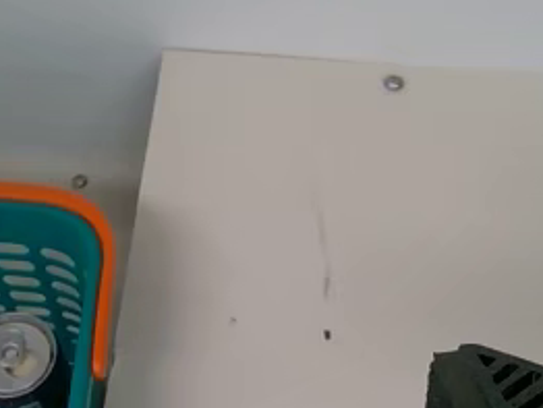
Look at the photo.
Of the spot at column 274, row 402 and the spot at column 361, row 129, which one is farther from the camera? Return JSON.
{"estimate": "spot at column 361, row 129"}
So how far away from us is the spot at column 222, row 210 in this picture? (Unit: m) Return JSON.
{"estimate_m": 0.53}
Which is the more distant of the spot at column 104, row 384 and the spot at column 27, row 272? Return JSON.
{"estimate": "spot at column 27, row 272"}
